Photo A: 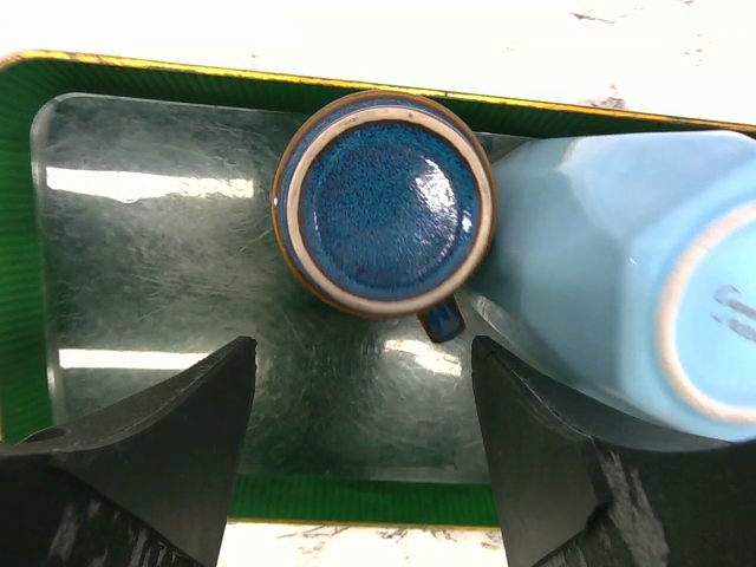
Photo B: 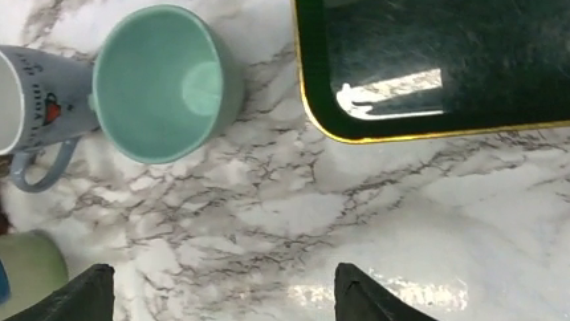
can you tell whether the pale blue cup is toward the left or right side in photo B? Left
